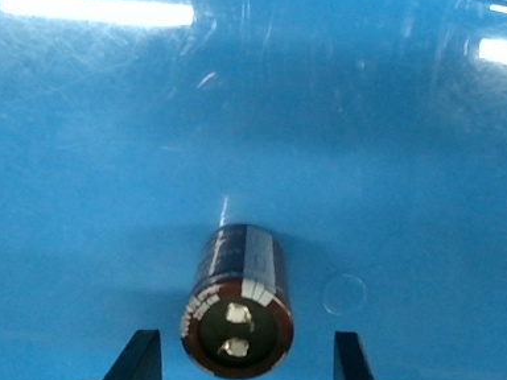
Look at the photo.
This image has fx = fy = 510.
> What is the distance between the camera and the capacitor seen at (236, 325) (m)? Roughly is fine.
Approximately 0.13 m.
